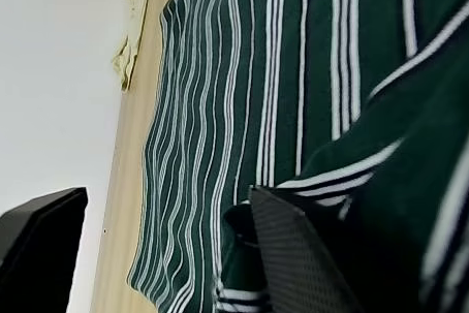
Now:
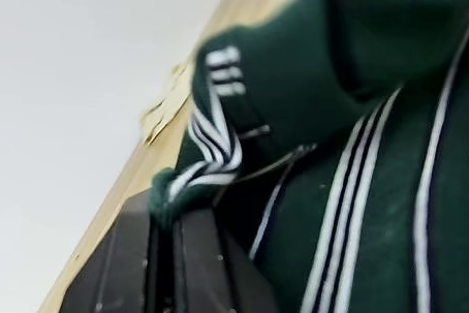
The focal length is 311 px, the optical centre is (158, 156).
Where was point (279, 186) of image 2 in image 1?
moved
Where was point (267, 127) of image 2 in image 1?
moved
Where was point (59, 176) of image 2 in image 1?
[49, 167]
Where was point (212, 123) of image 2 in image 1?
moved
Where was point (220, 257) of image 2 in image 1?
on the gripper
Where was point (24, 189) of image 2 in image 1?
[20, 194]
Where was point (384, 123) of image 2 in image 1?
moved
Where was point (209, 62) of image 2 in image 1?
moved
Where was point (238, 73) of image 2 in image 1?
moved
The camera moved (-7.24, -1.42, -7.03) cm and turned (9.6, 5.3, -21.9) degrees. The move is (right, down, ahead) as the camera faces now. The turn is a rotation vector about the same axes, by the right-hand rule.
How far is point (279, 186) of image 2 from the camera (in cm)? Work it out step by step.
Match in image 1: it moved, so can't triangulate
Estimated depth ≈ 8.5 cm
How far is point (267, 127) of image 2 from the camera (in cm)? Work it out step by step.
Match in image 1: it moved, so can't triangulate
Estimated depth ≈ 8.1 cm
